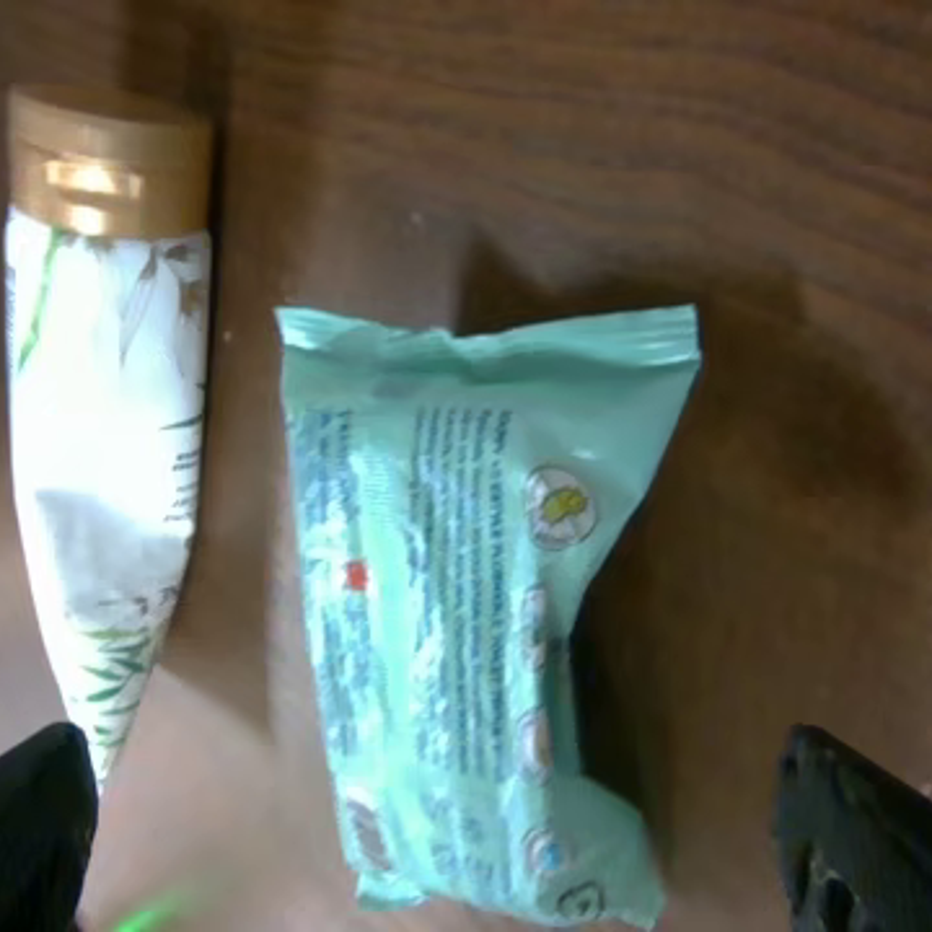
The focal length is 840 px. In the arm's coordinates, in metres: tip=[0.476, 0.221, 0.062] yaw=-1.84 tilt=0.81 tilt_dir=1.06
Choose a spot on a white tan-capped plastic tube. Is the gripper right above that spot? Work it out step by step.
White tan-capped plastic tube: at (110, 151)
Spot straight below the gripper: (710, 601)
Error right in the image ≈ -0.137 m
Error up in the image ≈ 0.078 m
Image right, in the arm's axes = (cos(yaw), sin(yaw)) = (cos(-1.84), sin(-1.84)) = (-0.266, -0.964)
Image up, in the arm's axes = (-sin(yaw), cos(yaw)) = (0.964, -0.266)
Move = error right * image right + error up * image up = -0.137 * (-0.266, -0.964) + 0.078 * (0.964, -0.266) = (0.112, 0.111) m
New position = tip + move = (0.476, 0.221) + (0.112, 0.111) = (0.588, 0.332) m
Distance to move = sqrt(0.112^2 + 0.111^2) = 0.158 m
Lined up (within 0.02 m)? 0.158 >= 0.02, so no
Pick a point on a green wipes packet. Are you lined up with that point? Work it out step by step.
Green wipes packet: at (477, 441)
Spot straight below the gripper: (710, 601)
Error right in the image ≈ -0.024 m
Error up in the image ≈ 0.029 m
Image right, in the arm's axes = (cos(yaw), sin(yaw)) = (cos(-1.84), sin(-1.84)) = (-0.266, -0.964)
Image up, in the arm's axes = (-sin(yaw), cos(yaw)) = (0.964, -0.266)
Move = error right * image right + error up * image up = -0.024 * (-0.266, -0.964) + 0.029 * (0.964, -0.266) = (0.034, 0.015) m
New position = tip + move = (0.476, 0.221) + (0.034, 0.015) = (0.510, 0.236) m
Distance to move = sqrt(0.034^2 + 0.015^2) = 0.037 m
Lined up (within 0.02 m)? 0.037 >= 0.02, so no
